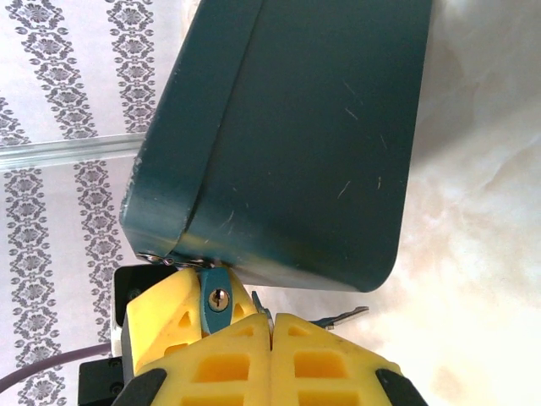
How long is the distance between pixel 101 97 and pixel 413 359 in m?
0.720

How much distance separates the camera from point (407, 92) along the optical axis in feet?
0.365

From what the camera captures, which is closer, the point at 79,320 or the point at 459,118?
the point at 459,118

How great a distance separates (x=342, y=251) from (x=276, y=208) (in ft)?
0.077

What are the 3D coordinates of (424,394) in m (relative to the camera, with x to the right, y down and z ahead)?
(0.084, 0.102, 0.178)

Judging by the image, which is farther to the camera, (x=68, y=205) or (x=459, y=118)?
(x=68, y=205)

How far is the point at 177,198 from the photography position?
80mm

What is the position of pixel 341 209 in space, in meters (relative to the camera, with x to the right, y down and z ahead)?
(0.020, 0.001, 0.096)

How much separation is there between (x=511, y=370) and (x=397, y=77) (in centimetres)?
12.2

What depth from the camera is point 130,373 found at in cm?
13.6

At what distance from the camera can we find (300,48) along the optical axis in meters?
0.097

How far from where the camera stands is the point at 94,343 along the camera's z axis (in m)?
0.639

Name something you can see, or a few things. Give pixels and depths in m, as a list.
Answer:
- key (342, 317): 0.240 m
- padlock (218, 298): 0.129 m

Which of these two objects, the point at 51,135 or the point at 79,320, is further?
the point at 51,135

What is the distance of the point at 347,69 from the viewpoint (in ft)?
0.337

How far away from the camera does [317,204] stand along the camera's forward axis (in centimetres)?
9.3

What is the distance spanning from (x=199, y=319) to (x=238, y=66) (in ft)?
0.302

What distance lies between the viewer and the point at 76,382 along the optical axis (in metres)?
0.606
